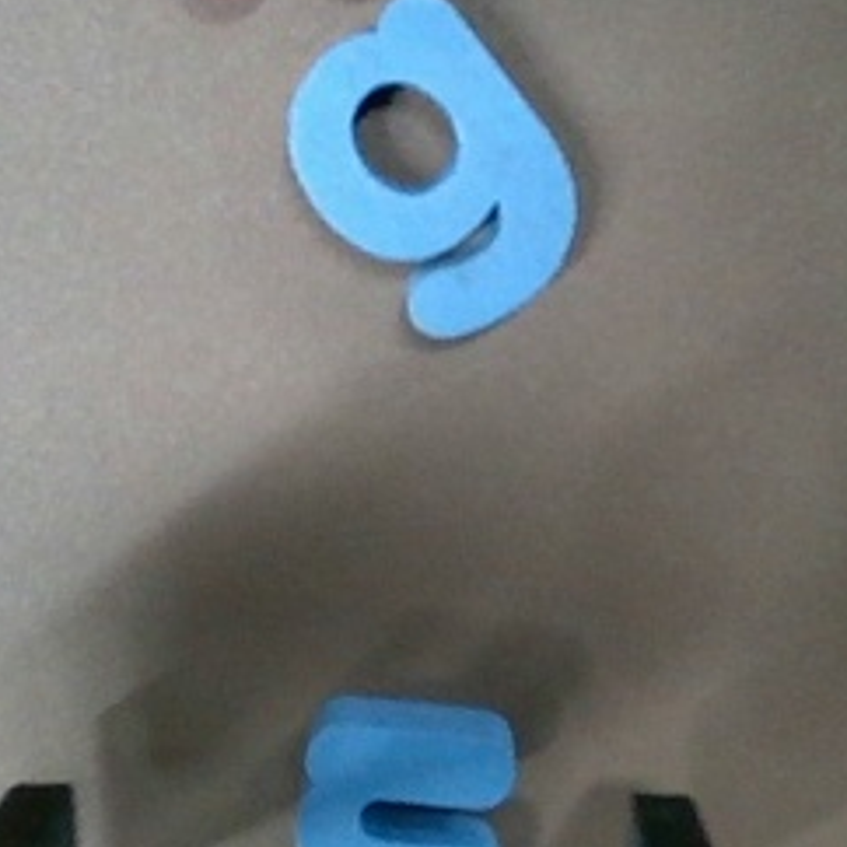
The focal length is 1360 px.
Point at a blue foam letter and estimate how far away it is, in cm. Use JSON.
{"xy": [505, 190], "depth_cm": 13.7}
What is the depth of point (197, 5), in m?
0.142
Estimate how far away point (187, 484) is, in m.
0.153
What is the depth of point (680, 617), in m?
0.157
